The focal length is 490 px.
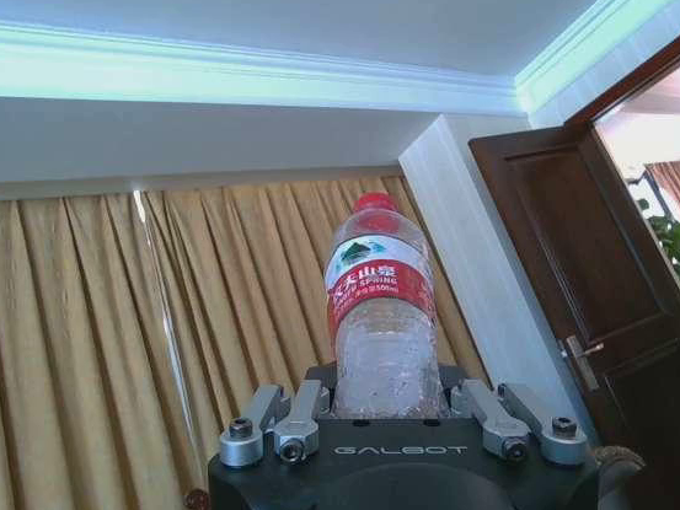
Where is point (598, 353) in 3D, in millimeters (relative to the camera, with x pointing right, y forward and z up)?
(1117, 2029, -426)

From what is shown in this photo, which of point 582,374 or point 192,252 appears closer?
point 582,374

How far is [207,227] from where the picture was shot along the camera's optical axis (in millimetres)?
2566

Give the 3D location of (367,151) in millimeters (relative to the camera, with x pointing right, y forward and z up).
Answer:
(151, 2680, 569)

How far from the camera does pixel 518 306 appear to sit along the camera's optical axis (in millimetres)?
2233

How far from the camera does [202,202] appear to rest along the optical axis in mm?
2617

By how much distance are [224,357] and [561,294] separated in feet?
5.185

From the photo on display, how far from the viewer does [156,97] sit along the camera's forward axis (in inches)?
68.61

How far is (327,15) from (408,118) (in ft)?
2.236

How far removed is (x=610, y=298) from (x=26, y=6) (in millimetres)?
2506

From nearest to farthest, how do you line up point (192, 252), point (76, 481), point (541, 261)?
point (76, 481) < point (541, 261) < point (192, 252)

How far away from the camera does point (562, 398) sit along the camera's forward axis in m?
2.086

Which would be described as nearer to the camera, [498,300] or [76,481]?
[76,481]

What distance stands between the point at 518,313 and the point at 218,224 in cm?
159.0

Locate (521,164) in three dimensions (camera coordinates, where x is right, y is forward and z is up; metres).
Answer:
(0.890, 2.334, 0.445)

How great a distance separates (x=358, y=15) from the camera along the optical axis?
6.551 ft

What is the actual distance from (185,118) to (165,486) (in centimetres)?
146.0

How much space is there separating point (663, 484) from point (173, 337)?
2180 mm

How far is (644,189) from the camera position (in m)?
2.494

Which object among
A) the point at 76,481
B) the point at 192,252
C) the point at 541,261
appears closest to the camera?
the point at 76,481

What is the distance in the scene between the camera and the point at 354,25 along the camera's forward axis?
204.9 cm

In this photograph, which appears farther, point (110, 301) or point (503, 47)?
point (503, 47)

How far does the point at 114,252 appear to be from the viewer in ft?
7.408
